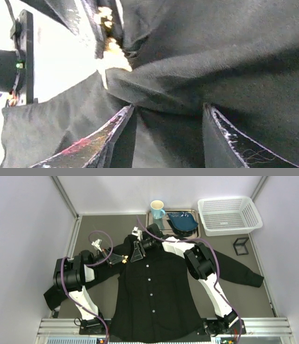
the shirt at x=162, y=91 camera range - 180 millimetres
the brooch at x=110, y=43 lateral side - left
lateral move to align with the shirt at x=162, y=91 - 5 millimetres left
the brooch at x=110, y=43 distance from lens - 139 millimetres
